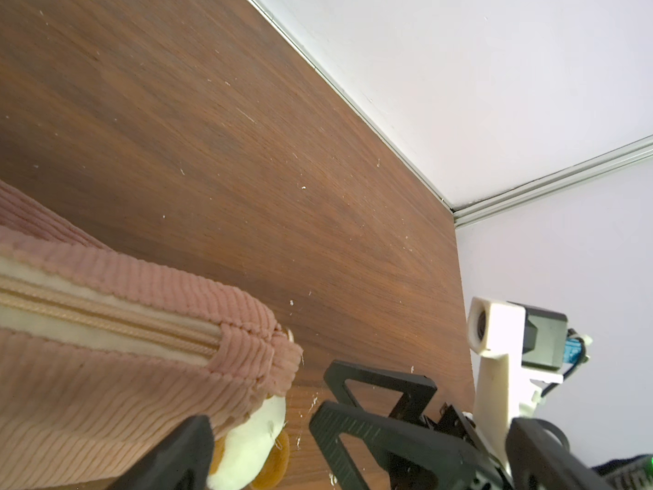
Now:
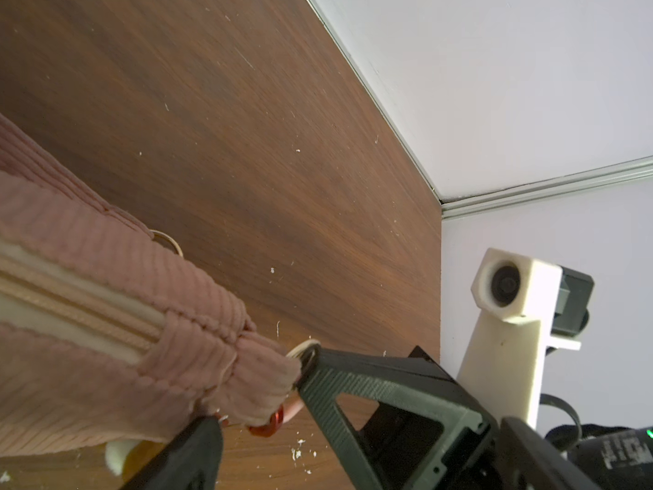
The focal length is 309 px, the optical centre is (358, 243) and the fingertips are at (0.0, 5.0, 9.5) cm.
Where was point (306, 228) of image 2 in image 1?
[319, 258]
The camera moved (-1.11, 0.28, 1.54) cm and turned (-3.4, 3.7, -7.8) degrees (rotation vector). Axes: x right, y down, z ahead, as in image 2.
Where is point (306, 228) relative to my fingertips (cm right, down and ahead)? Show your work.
In image 1: (319, 258)
Lens distortion: small
Corrected for the turn = (319, 258) rotated by (3.4, -3.7, 7.8) degrees = (298, 233)
Parallax in x = 298 - 306 = -8 px, too small to triangulate
Depth by eye ≈ 34.5 cm
Right of the camera = (x - centre x) · depth / focal length = (306 - 358) · 34.5 / 309 = -5.8 cm
Down from the camera = (y - centre y) · depth / focal length = (228 - 243) · 34.5 / 309 = -1.7 cm
From the fingertips = (right, down, depth) - fingertips = (-5.8, -1.7, 34.5) - (0.0, 5.0, 9.5) = (-5.8, -6.7, 25.0) cm
Between the fingers? no
